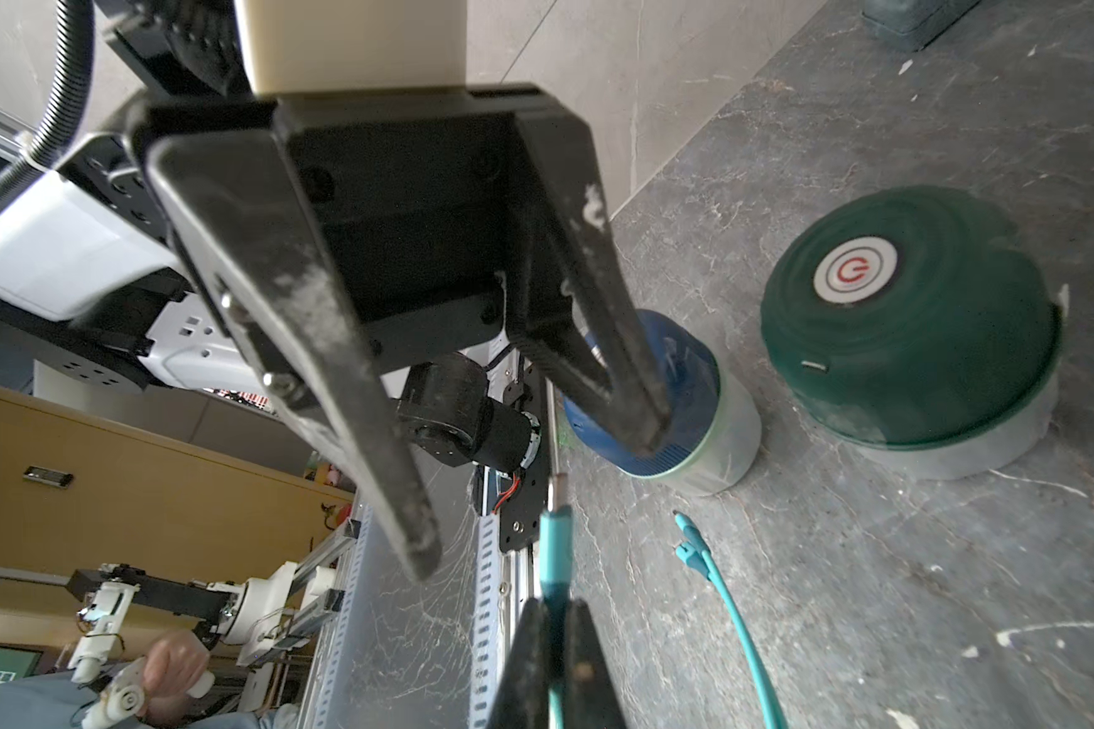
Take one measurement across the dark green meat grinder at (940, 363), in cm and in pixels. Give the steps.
Actual size ≈ 12.6 cm
Edges: (834, 209), (1009, 462)
Size in pixels = sqrt((1009 - 834)^2 + (462 - 209)^2) = 308 px
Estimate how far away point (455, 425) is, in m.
0.377
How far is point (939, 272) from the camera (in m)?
0.136
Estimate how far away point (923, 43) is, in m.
0.296
